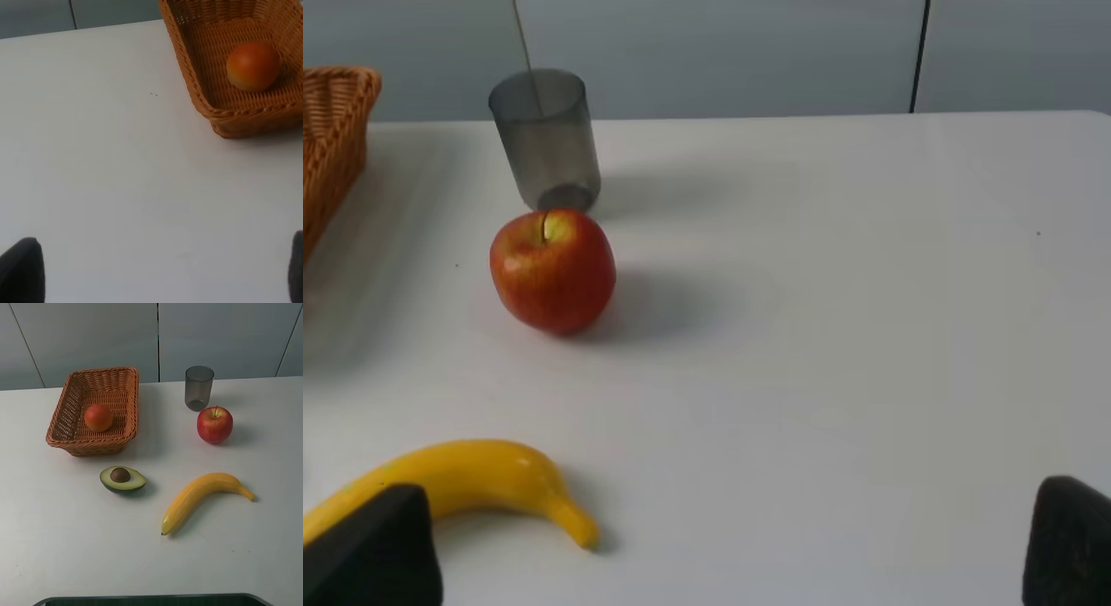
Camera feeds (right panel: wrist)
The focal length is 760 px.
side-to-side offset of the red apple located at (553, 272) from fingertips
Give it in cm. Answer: left: 9.5cm
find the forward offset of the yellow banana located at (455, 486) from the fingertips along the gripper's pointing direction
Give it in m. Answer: roughly 0.231m
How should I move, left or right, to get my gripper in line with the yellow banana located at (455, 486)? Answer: left
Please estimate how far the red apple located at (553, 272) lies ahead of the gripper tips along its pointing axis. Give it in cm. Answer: roughly 33.6cm
